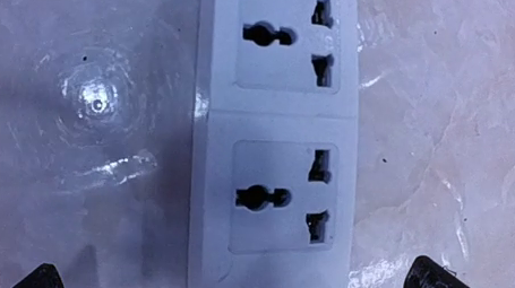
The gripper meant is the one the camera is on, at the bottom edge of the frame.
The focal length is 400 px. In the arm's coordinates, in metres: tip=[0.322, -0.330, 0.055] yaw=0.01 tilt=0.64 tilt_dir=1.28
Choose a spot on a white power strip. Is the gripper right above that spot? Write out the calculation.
White power strip: at (276, 118)
Where the gripper would land: (221, 269)
Gap right in the image: about 0.017 m
Gap up in the image: about 0.045 m
Image right, in the arm's axes = (cos(yaw), sin(yaw)) = (cos(0.01), sin(0.01)) = (1.000, 0.010)
Image up, in the arm's axes = (-sin(yaw), cos(yaw)) = (-0.010, 1.000)
Move = gap right * image right + gap up * image up = 0.017 * (1.000, 0.010) + 0.045 * (-0.010, 1.000) = (0.017, 0.045) m
New position = tip + move = (0.322, -0.330) + (0.017, 0.045) = (0.339, -0.285) m
Length of the move = sqrt(0.017^2 + 0.045^2) = 0.048 m
Lined up (within 0.02 m)? 0.048 >= 0.02, so no
